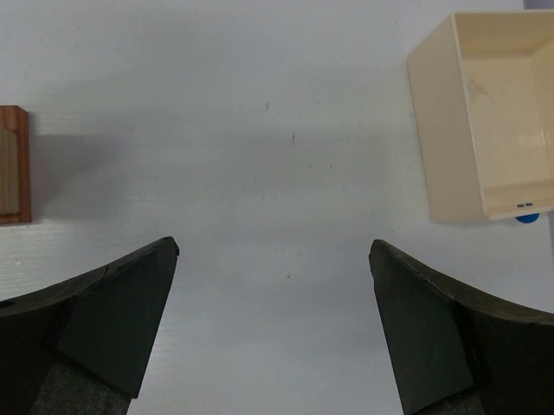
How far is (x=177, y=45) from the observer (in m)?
0.293

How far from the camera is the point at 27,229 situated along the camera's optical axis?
0.262 metres

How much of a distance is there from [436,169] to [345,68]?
0.413 ft

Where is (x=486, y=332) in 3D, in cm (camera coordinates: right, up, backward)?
(3.8, -2.4, -6.3)

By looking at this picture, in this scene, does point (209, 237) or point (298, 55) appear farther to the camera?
point (298, 55)

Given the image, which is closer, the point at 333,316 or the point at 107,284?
the point at 107,284

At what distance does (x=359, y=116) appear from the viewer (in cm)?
31.9

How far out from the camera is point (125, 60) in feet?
0.934

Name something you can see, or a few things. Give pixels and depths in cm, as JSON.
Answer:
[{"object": "pale wooden box", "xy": [446, 130], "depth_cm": 28.7}]

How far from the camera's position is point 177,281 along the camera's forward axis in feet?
0.916

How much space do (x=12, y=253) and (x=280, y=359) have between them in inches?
8.98

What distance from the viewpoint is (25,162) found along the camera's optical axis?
10.21 inches

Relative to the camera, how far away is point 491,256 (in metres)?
0.333

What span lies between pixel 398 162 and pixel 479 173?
7.8cm

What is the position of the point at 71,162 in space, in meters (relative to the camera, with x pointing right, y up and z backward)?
(-0.171, 0.034, -0.271)

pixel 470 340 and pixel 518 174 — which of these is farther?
pixel 518 174

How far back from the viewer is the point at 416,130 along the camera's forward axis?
329 mm

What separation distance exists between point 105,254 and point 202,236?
78 millimetres
